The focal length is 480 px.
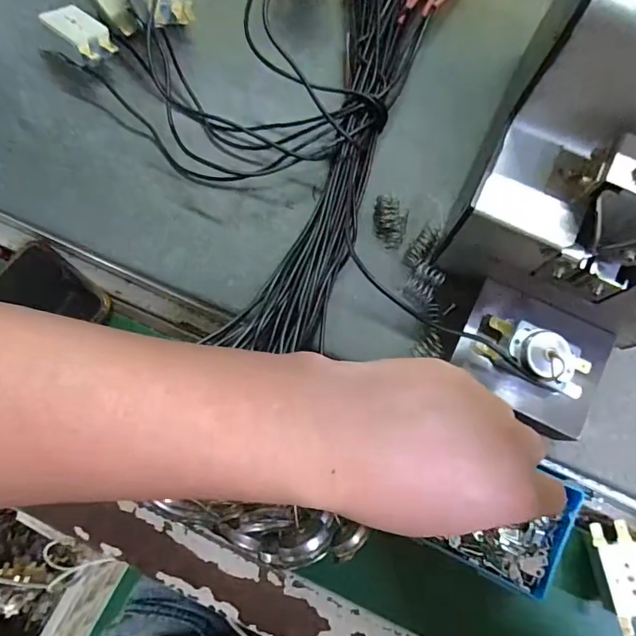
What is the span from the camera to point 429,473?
173 millimetres

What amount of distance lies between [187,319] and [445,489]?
21.4cm

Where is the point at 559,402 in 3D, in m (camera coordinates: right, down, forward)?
(0.133, 0.047, 0.265)

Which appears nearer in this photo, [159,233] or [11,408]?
[11,408]

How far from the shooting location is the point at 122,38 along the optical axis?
32.3cm

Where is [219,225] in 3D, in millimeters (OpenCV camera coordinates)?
(-65, -60, 311)

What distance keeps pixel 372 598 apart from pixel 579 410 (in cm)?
16.9

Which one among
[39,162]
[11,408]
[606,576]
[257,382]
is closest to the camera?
[11,408]

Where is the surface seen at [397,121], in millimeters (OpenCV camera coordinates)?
(55, -137, 336)

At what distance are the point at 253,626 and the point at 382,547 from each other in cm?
9.2

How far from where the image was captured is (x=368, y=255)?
307mm

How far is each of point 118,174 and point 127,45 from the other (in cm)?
9.0

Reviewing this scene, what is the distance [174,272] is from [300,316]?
88 mm

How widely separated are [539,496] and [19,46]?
1.428 ft

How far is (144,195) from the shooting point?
1.028 ft

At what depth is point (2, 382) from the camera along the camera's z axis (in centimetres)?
13.2

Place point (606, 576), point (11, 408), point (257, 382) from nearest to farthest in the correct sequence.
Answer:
point (11, 408), point (257, 382), point (606, 576)

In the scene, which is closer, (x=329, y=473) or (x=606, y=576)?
(x=329, y=473)

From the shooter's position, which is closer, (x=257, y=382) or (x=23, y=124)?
(x=257, y=382)

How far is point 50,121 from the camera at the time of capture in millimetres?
325

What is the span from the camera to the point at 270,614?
0.283 meters

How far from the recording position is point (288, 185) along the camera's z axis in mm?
319

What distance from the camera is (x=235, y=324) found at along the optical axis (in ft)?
0.854
